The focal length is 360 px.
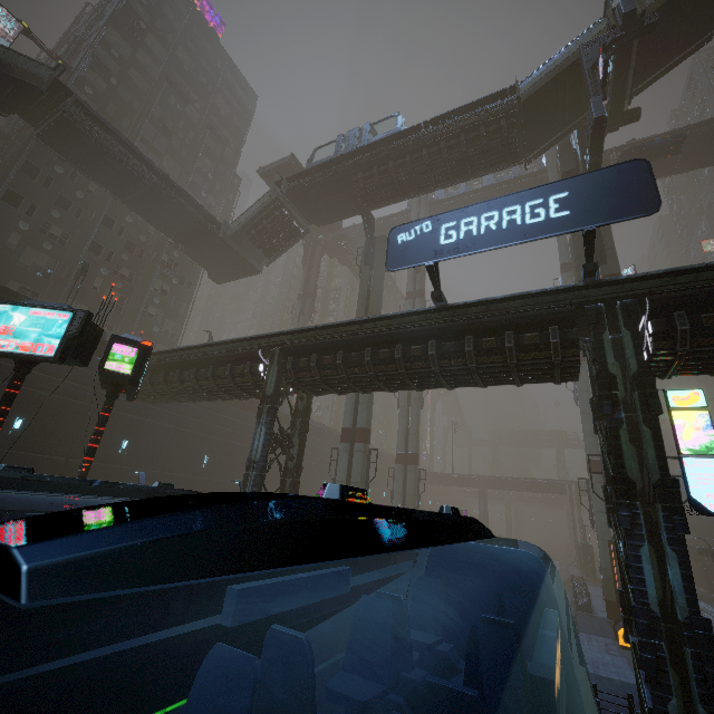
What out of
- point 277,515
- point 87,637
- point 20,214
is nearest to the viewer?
point 277,515

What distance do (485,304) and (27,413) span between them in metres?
23.5

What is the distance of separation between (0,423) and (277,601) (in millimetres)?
10295

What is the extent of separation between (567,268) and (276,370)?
29.8 metres

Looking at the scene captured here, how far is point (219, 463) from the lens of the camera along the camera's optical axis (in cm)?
2953

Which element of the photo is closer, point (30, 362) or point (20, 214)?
point (30, 362)

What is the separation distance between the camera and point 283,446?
55.0 ft

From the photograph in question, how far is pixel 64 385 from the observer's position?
66.9ft

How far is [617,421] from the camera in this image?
10.2 m

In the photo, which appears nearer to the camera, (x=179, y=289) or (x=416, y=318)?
(x=416, y=318)

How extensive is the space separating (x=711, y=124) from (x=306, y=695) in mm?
52304

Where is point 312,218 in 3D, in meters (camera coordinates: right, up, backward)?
(-4.08, 12.85, -33.03)

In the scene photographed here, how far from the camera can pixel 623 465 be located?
9742 millimetres

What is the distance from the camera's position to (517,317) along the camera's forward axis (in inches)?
476

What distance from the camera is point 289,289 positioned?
77625 mm

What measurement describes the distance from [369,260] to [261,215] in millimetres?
10745

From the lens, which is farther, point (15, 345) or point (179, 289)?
point (179, 289)

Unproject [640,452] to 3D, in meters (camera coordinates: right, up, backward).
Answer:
(9.32, -3.13, -11.72)

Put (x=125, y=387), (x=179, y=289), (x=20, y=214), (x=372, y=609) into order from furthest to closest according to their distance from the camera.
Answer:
(x=179, y=289)
(x=20, y=214)
(x=125, y=387)
(x=372, y=609)

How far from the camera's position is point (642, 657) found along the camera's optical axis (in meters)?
8.23

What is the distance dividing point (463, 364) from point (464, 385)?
6.11ft

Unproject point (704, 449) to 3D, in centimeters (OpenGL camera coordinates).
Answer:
(893, -236, -917)

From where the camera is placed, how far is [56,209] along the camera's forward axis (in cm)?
3058
